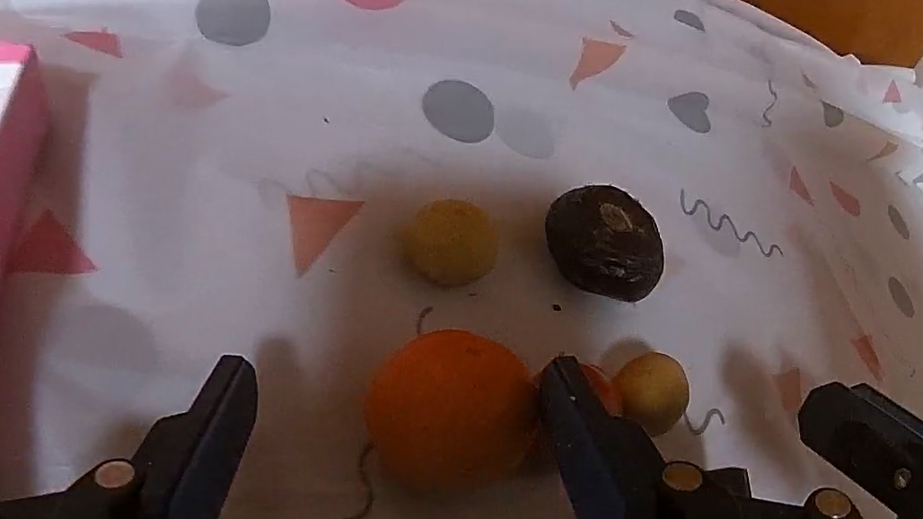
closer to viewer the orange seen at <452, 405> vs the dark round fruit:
the orange
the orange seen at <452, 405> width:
4cm
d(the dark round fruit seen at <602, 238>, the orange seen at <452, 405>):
9cm
